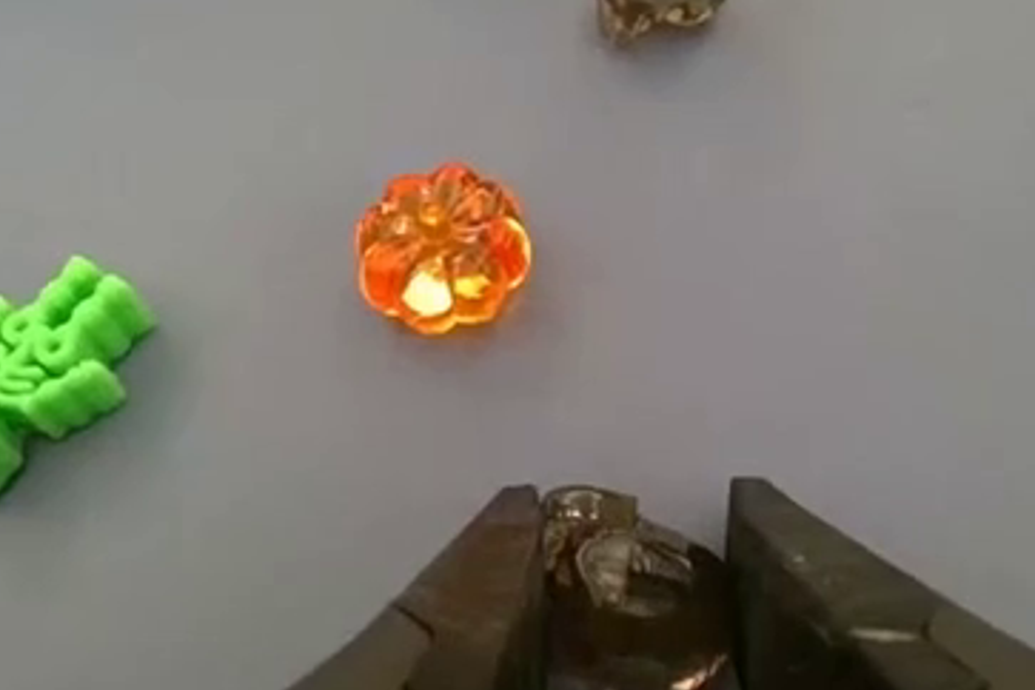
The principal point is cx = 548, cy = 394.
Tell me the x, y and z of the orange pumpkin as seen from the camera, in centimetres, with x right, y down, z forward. -1.3, -1.9, 12.3
